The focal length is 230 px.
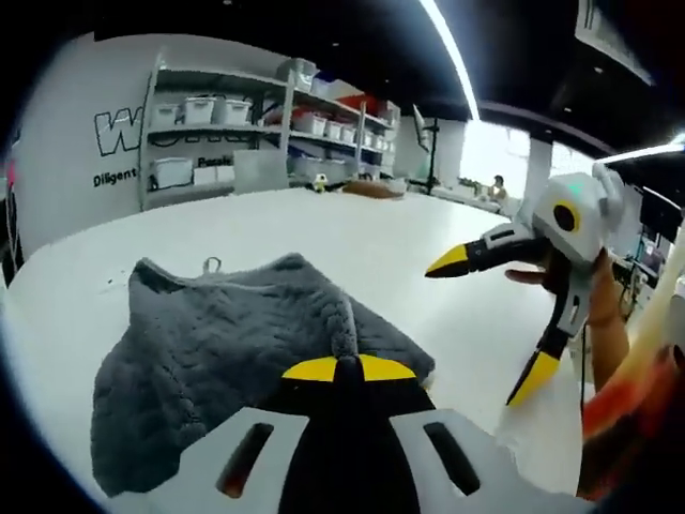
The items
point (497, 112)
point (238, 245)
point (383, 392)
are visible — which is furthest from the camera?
point (497, 112)

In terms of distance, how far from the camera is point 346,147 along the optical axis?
3633mm

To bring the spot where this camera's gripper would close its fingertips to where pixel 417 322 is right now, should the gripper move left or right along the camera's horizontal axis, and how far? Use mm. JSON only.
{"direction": "right", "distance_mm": 84}

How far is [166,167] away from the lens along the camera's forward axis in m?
1.452

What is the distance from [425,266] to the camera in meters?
0.400

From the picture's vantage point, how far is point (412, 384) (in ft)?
0.249

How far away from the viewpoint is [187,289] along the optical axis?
0.677 feet

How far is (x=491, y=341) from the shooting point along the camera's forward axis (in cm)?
21.5

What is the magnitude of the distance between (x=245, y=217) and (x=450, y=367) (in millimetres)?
590

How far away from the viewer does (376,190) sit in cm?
116.9

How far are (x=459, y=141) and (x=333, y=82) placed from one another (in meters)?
3.331

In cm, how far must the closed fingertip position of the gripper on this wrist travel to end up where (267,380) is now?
6.5

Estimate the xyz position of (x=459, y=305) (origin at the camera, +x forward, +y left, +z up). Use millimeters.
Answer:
(285, -158, -69)

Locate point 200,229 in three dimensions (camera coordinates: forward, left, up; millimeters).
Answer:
(459, 350, 64)

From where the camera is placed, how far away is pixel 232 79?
5.058ft

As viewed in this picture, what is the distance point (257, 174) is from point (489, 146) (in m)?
5.199

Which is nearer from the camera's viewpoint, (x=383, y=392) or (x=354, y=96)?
(x=383, y=392)

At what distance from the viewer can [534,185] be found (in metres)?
3.731

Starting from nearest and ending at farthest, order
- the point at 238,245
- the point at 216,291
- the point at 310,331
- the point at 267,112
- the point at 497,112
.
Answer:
the point at 310,331
the point at 216,291
the point at 238,245
the point at 267,112
the point at 497,112

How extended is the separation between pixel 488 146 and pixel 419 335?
19.049ft

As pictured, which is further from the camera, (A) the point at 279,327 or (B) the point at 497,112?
(B) the point at 497,112

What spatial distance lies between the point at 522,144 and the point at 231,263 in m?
6.019

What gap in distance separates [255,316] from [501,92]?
5013 mm

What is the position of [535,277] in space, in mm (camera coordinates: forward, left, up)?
(190, -213, -24)

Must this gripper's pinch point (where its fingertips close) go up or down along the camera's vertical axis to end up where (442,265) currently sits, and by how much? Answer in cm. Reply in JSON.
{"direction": "up", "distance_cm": 4.2}

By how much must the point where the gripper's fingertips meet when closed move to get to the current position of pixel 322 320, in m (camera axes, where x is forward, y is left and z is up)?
(0.072, 0.019, -0.007)

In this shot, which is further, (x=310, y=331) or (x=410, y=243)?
(x=410, y=243)
